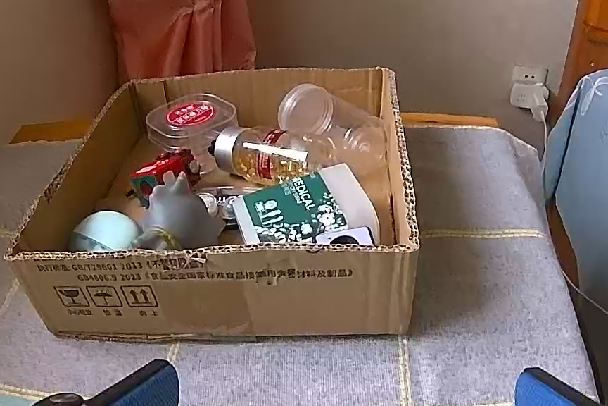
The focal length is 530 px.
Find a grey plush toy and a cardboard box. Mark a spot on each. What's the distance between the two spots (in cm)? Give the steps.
Grey plush toy: at (176, 219), depth ≈ 32.2 cm
Cardboard box: at (267, 290), depth ≈ 28.9 cm
Gap across the image ≈ 7.6 cm
Depth gap = 32.2 - 28.9 = 3.3 cm
Total distance = √(gap across the image² + depth gap²) = √(7.6² + 3.3²) = 8.3 cm
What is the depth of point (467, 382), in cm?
30.4
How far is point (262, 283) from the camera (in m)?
0.285
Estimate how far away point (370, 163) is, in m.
0.441
